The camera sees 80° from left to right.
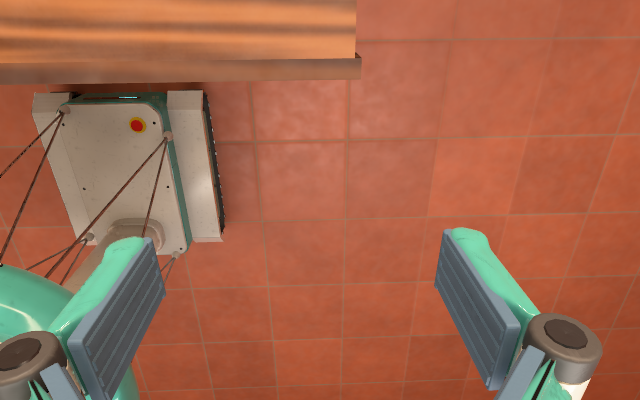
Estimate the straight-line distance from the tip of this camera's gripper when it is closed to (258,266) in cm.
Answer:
153.7

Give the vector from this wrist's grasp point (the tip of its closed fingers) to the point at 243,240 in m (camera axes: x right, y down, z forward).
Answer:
(-0.304, 0.144, 1.430)

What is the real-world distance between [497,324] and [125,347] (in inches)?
3.94

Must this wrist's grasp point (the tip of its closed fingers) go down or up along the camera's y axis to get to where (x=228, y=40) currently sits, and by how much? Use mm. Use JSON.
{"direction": "up", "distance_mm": 200}

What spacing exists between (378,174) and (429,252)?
0.44m

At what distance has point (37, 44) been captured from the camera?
427 millimetres

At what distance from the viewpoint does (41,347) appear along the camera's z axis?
86mm

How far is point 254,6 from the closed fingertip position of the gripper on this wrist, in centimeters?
37.1

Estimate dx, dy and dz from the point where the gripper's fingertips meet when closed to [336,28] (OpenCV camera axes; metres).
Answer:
(0.025, -0.213, 0.296)

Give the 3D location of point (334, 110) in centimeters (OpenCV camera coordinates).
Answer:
(5.0, -30.9, 133.1)

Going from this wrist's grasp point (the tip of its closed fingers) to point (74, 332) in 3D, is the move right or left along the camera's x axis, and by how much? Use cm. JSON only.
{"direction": "left", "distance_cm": 5.1}

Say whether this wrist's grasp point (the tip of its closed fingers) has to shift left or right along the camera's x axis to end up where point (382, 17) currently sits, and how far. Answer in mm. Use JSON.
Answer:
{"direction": "right", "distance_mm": 202}

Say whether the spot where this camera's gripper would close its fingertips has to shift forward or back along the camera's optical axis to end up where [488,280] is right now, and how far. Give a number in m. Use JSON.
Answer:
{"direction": "back", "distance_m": 0.030}

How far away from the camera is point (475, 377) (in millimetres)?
2013

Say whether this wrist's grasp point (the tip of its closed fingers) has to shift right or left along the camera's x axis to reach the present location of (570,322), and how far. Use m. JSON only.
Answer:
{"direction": "right", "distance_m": 0.066}

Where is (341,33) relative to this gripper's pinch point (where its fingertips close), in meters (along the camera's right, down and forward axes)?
(0.031, -0.209, 0.298)

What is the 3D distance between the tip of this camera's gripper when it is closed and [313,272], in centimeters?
154.7

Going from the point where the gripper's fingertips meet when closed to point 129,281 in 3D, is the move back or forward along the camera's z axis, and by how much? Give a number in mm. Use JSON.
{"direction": "back", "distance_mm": 24}

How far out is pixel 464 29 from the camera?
4.020 feet

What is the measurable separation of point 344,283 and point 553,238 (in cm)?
90.0
